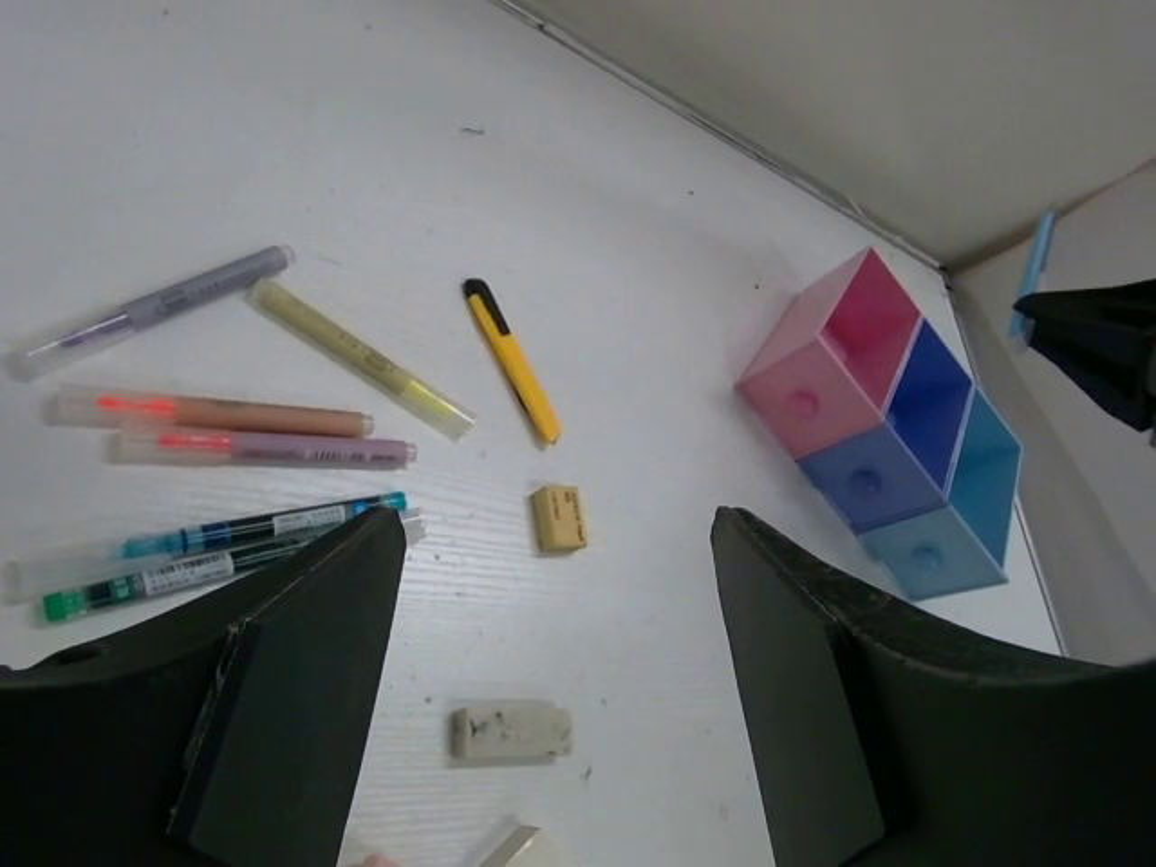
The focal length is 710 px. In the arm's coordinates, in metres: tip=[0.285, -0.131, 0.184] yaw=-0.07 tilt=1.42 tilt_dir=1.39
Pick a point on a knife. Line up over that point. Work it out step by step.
Knife: at (512, 360)
Going straight down, the gripper lands at: (312, 663)
Gap right in the picture ≈ 0.076 m
Gap up in the picture ≈ 0.168 m
Picture right, in the arm's axes = (cos(yaw), sin(yaw)) = (cos(-0.07), sin(-0.07)) = (0.998, -0.070)
Picture up, in the arm's axes = (-sin(yaw), cos(yaw)) = (0.070, 0.998)
Move = gap right × picture right + gap up × picture up = 0.076 × (0.998, -0.070) + 0.168 × (0.070, 0.998) = (0.088, 0.162) m
New position = tip + move = (0.285, -0.131) + (0.088, 0.162) = (0.373, 0.031) m
Distance to move = √(0.088² + 0.162²) = 0.184 m
Already lined up (within 0.02 m)? 0.184 ≥ 0.02, so no
